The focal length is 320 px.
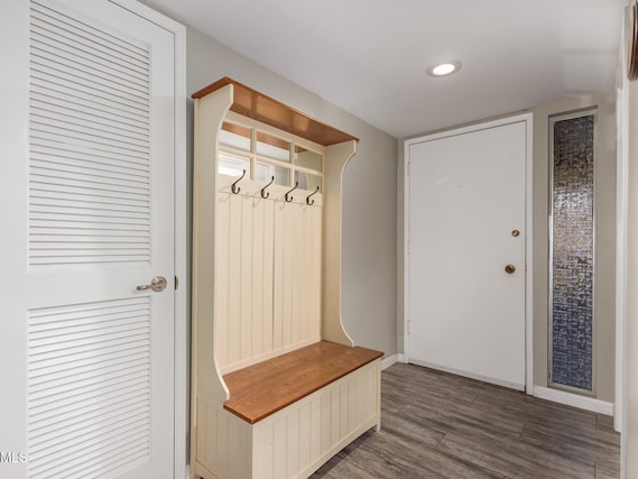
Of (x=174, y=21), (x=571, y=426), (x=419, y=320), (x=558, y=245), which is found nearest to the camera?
(x=174, y=21)

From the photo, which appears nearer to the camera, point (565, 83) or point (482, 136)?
point (565, 83)

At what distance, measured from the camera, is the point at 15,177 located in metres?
1.07

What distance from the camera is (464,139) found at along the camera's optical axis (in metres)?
2.96

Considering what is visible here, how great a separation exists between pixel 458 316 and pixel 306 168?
1989 millimetres

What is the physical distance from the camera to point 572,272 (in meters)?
2.50

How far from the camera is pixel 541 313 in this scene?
2.60 meters

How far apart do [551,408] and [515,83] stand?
2.33m

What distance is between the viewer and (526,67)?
6.65 feet

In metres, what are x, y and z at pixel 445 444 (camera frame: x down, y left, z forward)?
(1.22, -0.75, 1.94)

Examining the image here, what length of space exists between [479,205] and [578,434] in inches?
68.4

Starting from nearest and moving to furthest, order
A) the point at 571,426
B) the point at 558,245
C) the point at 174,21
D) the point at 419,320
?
the point at 174,21
the point at 571,426
the point at 558,245
the point at 419,320

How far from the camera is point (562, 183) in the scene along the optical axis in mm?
2546

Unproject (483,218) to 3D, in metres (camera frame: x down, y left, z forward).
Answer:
(-0.19, -1.44, 2.86)

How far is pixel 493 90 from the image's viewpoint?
232cm

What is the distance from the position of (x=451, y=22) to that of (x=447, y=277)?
2.10 metres

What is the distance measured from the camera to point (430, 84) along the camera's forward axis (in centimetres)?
222

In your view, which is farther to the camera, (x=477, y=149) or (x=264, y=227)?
(x=477, y=149)

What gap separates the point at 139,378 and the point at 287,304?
2.87ft

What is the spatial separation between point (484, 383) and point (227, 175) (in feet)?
9.03

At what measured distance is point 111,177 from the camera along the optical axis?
1314 mm

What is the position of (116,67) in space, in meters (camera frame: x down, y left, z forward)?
(-0.73, 0.87, 1.33)

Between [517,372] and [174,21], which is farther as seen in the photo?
[517,372]
